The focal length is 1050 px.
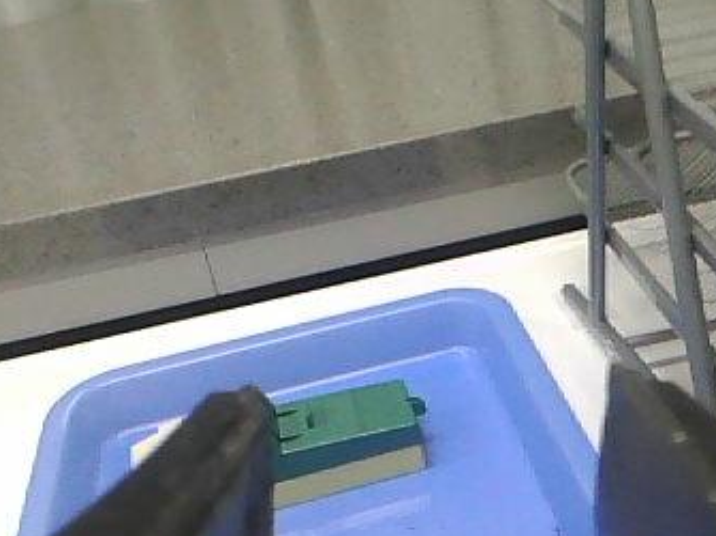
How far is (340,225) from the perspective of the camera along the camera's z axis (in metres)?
0.71

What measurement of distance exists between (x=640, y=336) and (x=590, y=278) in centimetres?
4.3

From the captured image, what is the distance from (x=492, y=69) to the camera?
78.1 centimetres

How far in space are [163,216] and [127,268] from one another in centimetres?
4.5

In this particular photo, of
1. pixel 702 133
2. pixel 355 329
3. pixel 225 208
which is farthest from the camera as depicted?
pixel 225 208

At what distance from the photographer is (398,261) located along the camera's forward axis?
73.2 centimetres

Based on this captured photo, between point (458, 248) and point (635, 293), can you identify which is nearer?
point (635, 293)

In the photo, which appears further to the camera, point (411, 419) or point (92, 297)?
point (92, 297)

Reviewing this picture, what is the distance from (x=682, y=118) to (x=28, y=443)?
41.9cm

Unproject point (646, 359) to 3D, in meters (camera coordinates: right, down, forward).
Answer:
(0.157, 0.050, 0.566)

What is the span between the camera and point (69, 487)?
1.805 ft

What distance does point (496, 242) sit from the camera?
73.7 cm

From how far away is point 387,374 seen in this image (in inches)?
24.11

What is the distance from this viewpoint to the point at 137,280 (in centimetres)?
71.0

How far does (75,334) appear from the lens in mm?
726

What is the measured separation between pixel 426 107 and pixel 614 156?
0.788ft

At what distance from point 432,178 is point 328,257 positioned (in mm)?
91

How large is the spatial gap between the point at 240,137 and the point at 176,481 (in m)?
0.66

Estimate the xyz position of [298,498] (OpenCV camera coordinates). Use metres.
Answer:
(-0.029, 0.113, 0.526)

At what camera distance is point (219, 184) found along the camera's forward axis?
2.235 feet

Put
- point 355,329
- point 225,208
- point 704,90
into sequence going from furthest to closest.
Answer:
point 225,208 > point 355,329 > point 704,90

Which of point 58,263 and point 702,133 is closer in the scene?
point 702,133

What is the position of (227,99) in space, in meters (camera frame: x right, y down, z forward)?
(-0.102, -0.133, 0.828)
